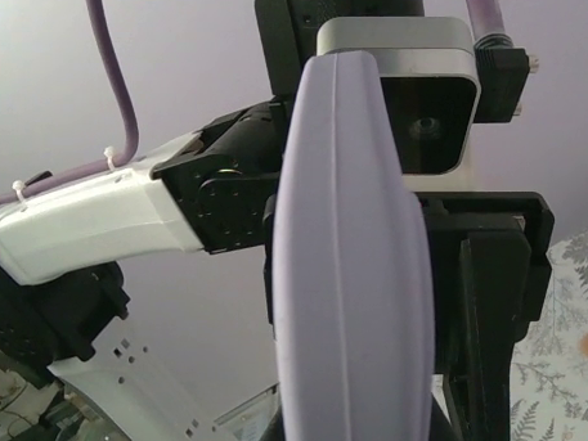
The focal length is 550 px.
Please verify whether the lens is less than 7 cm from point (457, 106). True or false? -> False
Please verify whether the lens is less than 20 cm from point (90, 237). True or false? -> False
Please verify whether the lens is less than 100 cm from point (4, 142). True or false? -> True
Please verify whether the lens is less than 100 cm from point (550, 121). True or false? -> True
